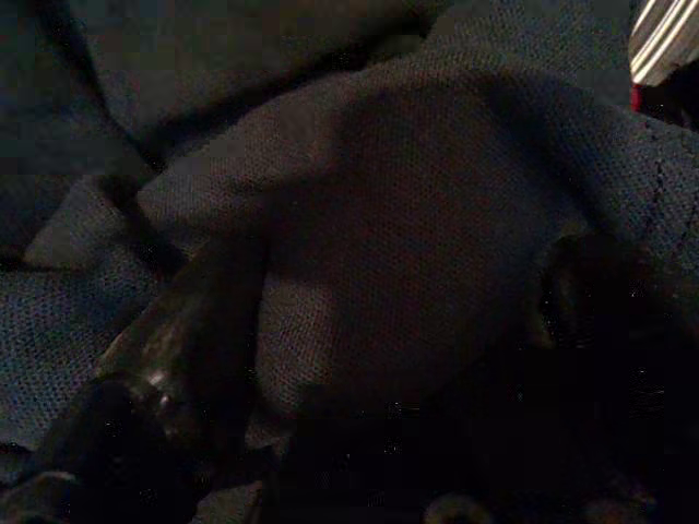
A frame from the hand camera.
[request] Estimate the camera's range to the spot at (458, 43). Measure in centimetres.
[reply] 8.6 centimetres.
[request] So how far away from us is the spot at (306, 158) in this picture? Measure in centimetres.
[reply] 8.1 centimetres.
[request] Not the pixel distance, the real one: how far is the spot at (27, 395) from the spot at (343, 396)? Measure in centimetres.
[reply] 5.5 centimetres.
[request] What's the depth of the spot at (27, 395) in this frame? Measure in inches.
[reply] 3.0 inches.
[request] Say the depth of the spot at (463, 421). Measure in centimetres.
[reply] 8.1 centimetres.
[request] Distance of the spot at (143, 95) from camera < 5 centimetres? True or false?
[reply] False.
